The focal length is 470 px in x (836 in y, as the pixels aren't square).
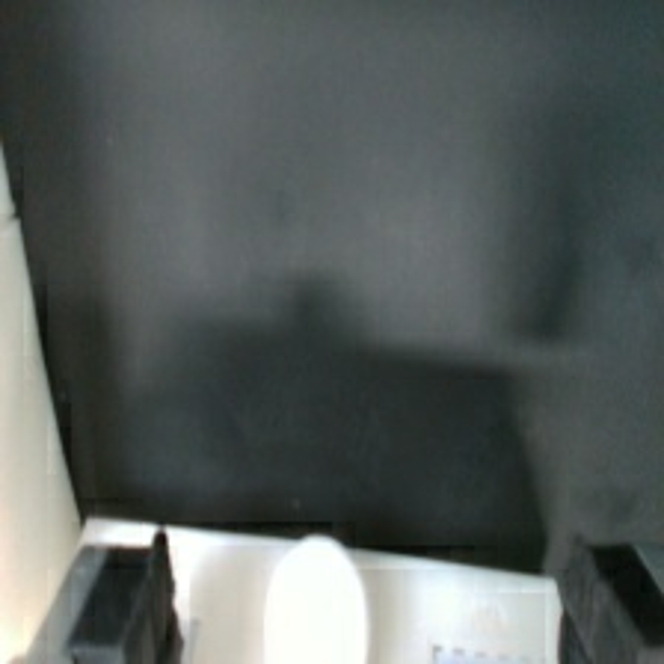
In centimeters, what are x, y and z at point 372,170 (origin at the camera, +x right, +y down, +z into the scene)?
(0.6, -1.6, 8.4)

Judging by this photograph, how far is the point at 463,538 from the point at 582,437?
2.8 centimetres

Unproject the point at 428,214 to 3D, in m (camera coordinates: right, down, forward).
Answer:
(0.017, -0.012, 0.086)

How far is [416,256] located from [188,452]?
57 millimetres

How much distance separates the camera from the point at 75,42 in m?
0.08

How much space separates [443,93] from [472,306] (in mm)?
25

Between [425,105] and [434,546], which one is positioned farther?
[434,546]

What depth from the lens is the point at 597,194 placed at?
84 mm

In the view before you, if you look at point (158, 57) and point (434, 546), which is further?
point (434, 546)

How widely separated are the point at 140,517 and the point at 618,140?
110 millimetres

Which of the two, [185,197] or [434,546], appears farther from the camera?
[434,546]

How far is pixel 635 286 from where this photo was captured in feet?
0.29

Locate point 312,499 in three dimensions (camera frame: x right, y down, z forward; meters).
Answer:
(-0.006, 0.023, 0.110)

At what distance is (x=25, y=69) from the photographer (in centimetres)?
8.0

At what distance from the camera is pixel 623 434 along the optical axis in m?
0.10

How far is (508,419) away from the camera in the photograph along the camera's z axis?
0.10 metres

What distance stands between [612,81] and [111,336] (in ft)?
0.32

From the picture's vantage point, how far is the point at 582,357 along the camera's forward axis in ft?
0.31

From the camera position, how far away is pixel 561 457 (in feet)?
0.34

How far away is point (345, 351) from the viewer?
0.10 m

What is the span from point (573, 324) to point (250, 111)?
0.07 metres
